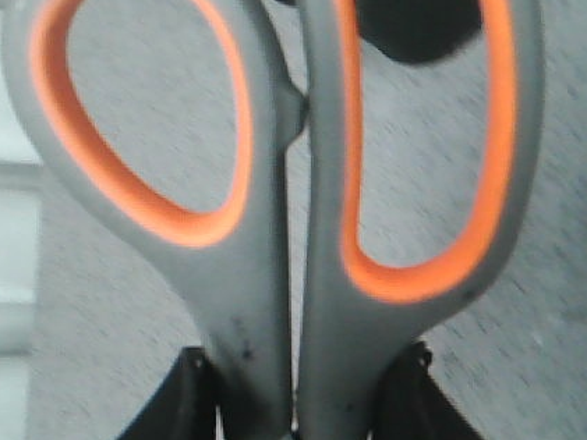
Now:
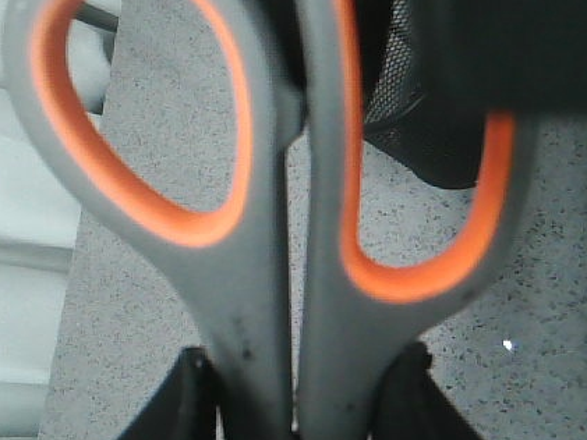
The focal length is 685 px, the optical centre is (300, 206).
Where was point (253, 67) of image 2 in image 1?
moved
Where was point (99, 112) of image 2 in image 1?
hidden
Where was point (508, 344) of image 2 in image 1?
hidden
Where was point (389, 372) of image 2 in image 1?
on the gripper
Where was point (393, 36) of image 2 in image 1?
moved
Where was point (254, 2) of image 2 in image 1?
moved
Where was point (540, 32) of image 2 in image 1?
moved
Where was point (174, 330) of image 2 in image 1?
hidden
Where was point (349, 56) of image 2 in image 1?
moved
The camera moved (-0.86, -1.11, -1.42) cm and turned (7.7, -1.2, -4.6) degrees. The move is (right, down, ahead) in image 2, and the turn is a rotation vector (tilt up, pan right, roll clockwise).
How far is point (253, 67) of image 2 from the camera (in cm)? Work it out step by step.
Same point in image 1: it moved, so can't triangulate
Depth by eye: about 9.0 cm
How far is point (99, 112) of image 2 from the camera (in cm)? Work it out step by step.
Same point in image 1: hidden, so can't triangulate
Depth by eye: about 66.6 cm
